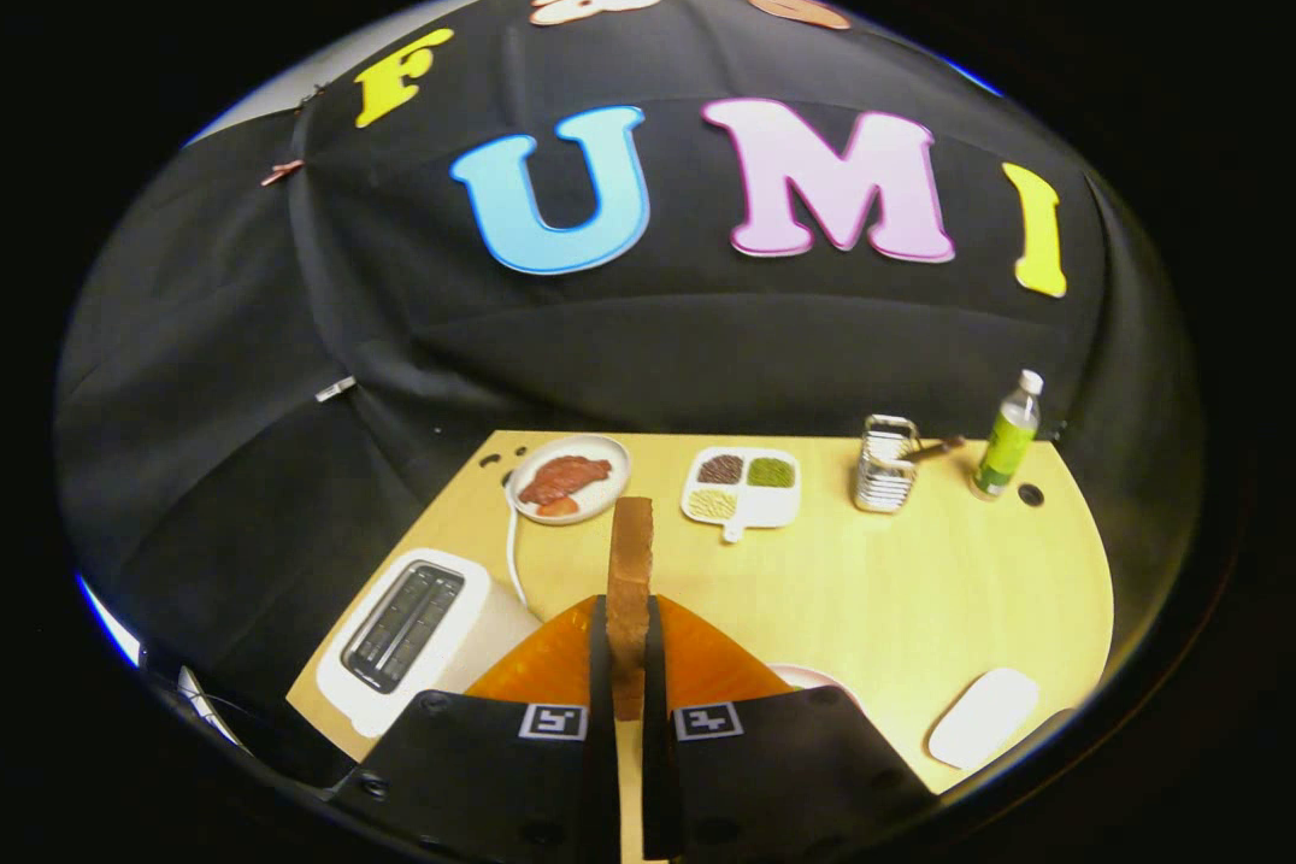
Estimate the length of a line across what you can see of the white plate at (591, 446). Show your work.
Actual size ≈ 21.0 cm
Edge pixels: (505, 496), (629, 465)
Apparent size = √((629 - 505)² + (496 - 465)²) = 128 px
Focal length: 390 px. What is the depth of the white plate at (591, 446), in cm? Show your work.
Distance = focal length · actual size / apparent size = 390 · 21.0 / 128 = 64.0 cm
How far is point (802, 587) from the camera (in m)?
0.382
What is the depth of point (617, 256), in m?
0.542
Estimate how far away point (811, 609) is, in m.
0.354
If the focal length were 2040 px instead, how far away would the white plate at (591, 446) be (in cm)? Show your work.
Distance = focal length · actual size / apparent size = 2040 · 21.0 / 128 = 334.7 cm
